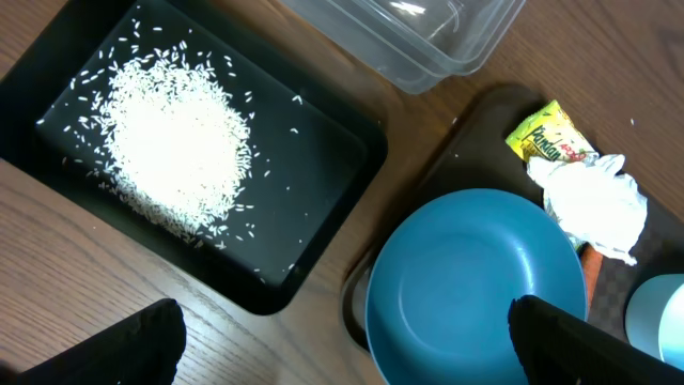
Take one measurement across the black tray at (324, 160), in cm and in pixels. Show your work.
Actual span ≈ 28.6 cm
Opposite edges: (39, 36), (334, 233)
Span in pixels = √((334 - 39)² + (233 - 36)²) = 355 px
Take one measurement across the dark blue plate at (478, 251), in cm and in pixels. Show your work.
Actual span ≈ 19.2 cm
Opposite edges: (368, 287), (584, 285)
Span in pixels = √((584 - 368)² + (287 - 285)²) = 216 px
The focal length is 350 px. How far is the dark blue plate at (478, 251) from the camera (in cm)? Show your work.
Distance = focal length × actual span / span in pixels = 350 × 19.2 / 216 = 31.1 cm
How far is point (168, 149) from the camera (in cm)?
30.5
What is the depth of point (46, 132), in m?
0.293
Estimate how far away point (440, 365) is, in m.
0.329
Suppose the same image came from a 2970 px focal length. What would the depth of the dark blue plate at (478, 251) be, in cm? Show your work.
Distance = focal length × actual span / span in pixels = 2970 × 19.2 / 216 = 264.0 cm
